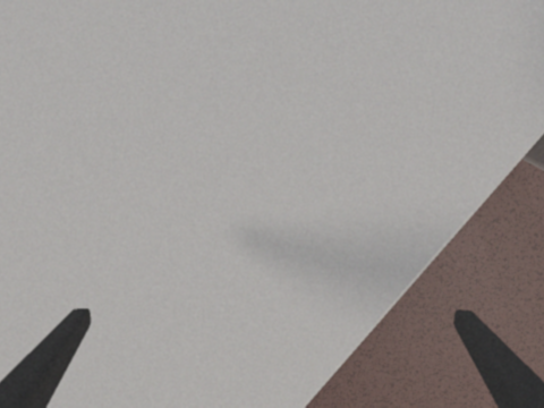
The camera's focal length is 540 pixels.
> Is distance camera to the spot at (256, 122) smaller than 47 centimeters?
Yes
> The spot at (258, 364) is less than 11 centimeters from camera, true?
No
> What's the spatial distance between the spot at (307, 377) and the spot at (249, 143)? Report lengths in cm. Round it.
Around 11 centimeters.
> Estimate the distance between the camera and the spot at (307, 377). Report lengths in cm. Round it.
23 centimeters.
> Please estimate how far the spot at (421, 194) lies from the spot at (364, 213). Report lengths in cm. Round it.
Close to 2 centimeters.
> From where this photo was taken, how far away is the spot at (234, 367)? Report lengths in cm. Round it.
Looks like 24 centimeters.
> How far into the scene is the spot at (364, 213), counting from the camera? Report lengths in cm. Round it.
Close to 21 centimeters.
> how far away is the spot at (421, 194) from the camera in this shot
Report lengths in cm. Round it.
That's 21 centimeters.
